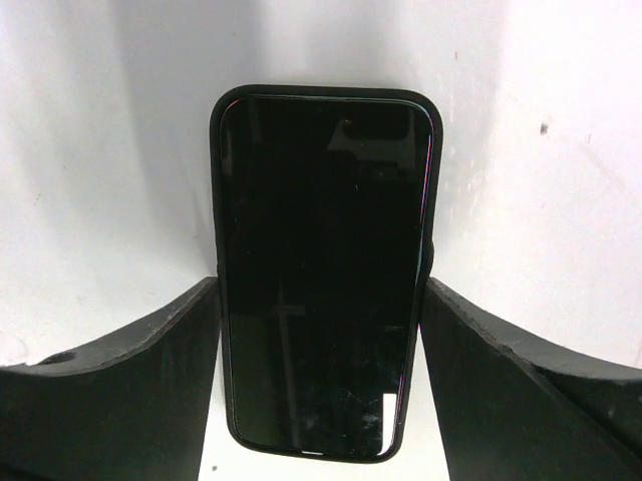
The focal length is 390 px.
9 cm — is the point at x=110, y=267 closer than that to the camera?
nope
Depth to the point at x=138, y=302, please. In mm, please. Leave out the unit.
164
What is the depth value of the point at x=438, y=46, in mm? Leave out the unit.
134
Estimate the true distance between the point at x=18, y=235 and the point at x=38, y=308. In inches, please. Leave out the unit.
1.3
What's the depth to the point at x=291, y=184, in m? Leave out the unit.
0.139
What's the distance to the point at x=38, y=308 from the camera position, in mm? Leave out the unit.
166
